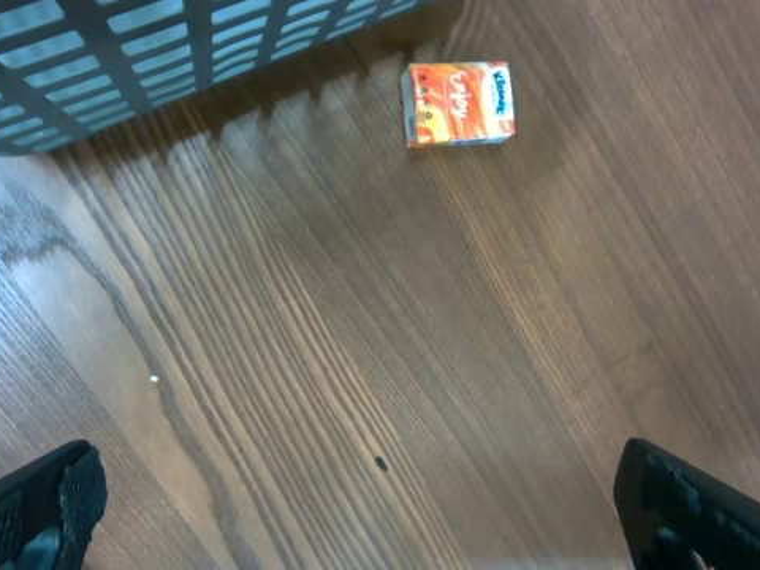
(1) Check the distance from my fingertips to the small orange box at (456, 94).
Solution: 30.5 centimetres
